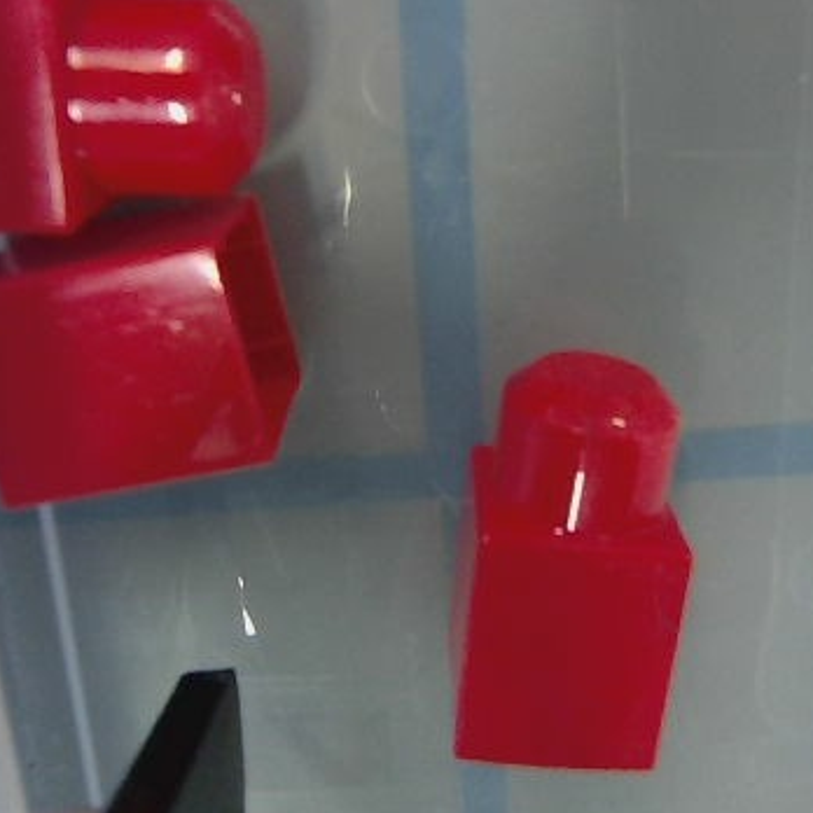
End to end, the red block spans about 0.061 m.
The real-world width of the red block is close to 0.030 m.
